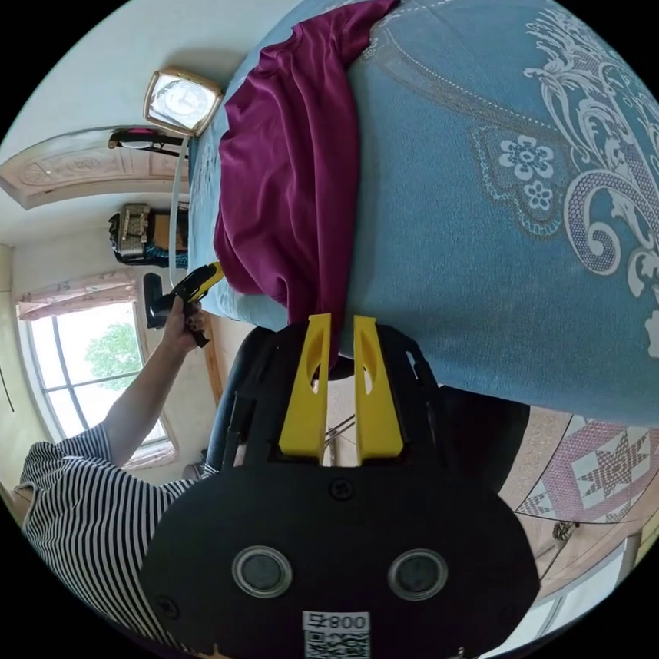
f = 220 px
Prompt: what depth is the surface at (445, 145) at
Measure in cm.
Response: 14.9cm

Prompt: Quick check: how far is the surface at (506, 279) from the surface at (445, 145)? Measure in cm.
Response: 14.7cm

Prompt: Could you estimate how far the surface at (399, 213) is from the camera? Measure in cm.
Response: 20.4cm

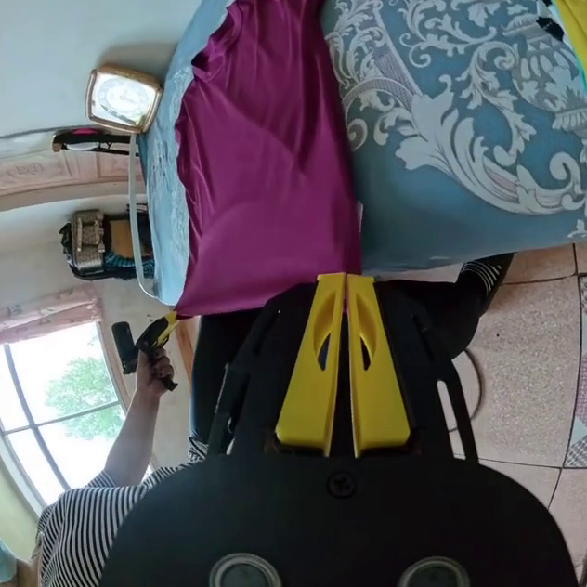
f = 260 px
Prompt: what depth is the surface at (136, 150) at
Measure in cm.
Response: 156.1cm

Prompt: Quick check: how far is the surface at (136, 150) from the surface at (141, 110)? Measure in cm.
Response: 29.7cm

Prompt: Could you estimate how far the surface at (220, 106) is from the camera? Measure in cm.
Response: 61.5cm

